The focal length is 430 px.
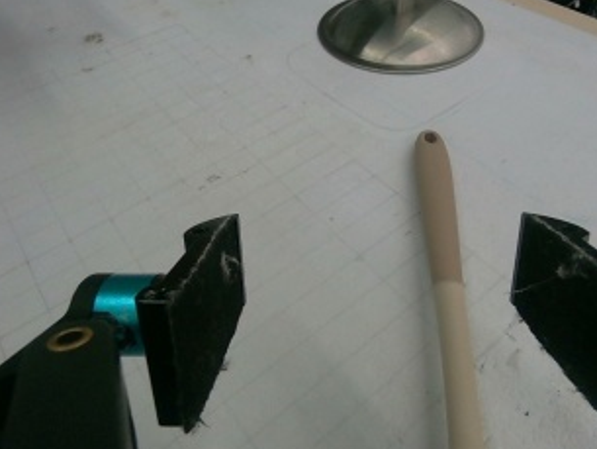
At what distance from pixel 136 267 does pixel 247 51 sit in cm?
22.3

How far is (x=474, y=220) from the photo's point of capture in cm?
23.5

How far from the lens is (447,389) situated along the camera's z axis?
17.7cm

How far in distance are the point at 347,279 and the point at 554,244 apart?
0.463ft

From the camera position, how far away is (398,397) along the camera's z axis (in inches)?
7.08

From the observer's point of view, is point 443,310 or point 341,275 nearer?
point 443,310

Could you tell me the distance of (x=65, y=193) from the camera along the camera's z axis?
0.28m

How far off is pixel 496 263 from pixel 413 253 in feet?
0.14

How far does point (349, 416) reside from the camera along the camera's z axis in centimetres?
17.7

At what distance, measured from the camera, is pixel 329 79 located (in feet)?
1.10

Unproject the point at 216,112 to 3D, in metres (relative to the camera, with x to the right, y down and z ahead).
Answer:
(-0.060, -0.082, 0.320)

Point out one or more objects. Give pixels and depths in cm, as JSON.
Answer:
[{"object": "spatula", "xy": [443, 287], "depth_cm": 19.8}]

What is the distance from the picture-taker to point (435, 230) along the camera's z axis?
0.22 m

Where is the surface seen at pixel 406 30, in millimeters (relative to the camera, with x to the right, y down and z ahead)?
(94, -169, 364)

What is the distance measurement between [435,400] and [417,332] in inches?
1.25

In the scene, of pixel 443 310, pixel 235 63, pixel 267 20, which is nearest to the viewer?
pixel 443 310

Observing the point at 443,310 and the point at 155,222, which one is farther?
the point at 155,222

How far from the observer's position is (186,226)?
0.830 ft
